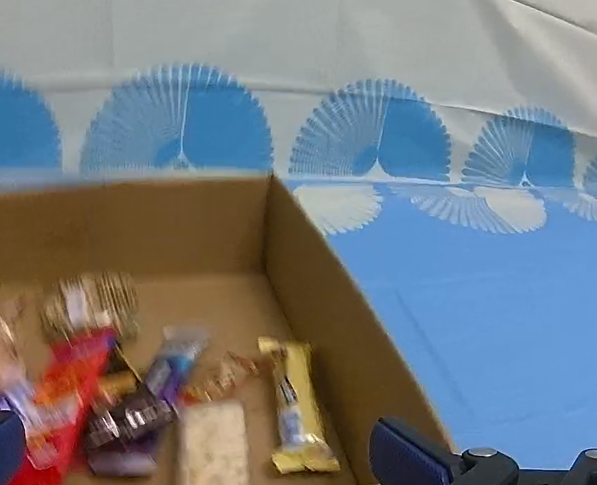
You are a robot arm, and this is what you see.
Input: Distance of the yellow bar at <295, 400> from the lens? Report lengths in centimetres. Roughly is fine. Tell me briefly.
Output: 32 centimeters, roughly.
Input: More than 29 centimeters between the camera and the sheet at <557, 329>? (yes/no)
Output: yes
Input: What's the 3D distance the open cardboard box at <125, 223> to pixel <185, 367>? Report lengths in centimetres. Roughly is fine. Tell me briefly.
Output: It comes to 17 centimeters.
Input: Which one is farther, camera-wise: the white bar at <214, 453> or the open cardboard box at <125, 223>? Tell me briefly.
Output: The more distant is the open cardboard box.
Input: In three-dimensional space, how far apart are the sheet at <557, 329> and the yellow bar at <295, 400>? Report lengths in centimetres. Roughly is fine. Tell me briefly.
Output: Straight line: 34 centimeters.
